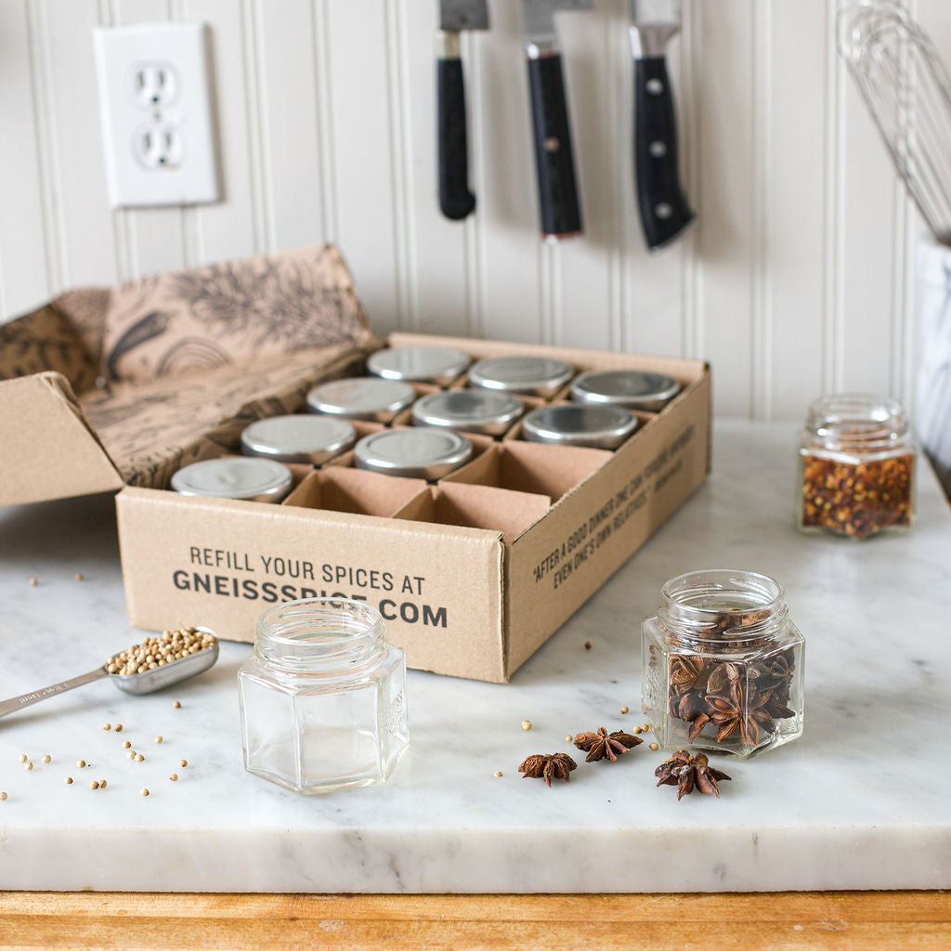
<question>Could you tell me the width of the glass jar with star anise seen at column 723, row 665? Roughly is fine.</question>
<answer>About 0.06 m.</answer>
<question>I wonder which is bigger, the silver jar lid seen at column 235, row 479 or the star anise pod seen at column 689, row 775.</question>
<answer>The silver jar lid comes out bigger.</answer>
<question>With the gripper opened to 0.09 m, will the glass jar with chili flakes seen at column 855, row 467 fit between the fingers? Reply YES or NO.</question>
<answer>YES</answer>
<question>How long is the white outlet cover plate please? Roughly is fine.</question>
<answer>0.11 m end to end.</answer>
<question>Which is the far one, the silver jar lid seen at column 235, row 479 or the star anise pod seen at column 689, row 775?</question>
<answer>The silver jar lid is the farther one.</answer>
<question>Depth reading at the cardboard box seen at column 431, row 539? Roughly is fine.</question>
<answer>Its depth is about 0.77 m.</answer>
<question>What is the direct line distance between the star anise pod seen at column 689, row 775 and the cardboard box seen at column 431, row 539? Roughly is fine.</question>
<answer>Roughly 0.15 m.</answer>
